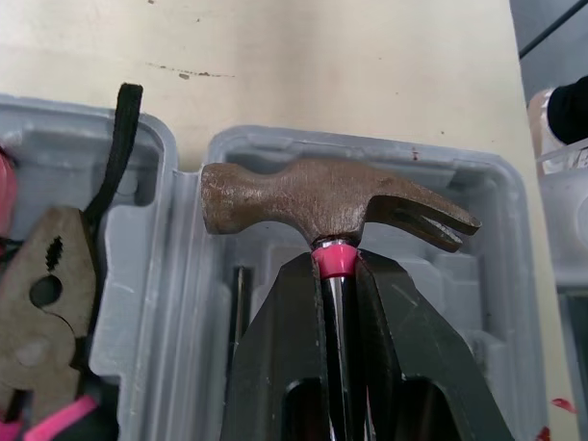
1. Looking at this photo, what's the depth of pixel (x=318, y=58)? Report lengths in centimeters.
Roughly 16.4 cm from the viewpoint.
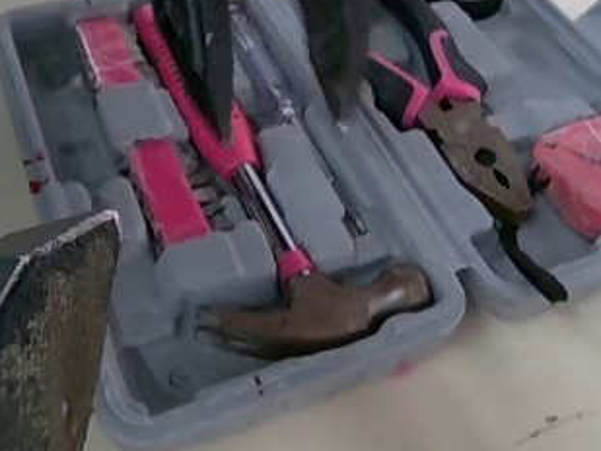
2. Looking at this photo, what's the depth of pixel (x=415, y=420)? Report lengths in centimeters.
Roughly 24.0 cm from the viewpoint.
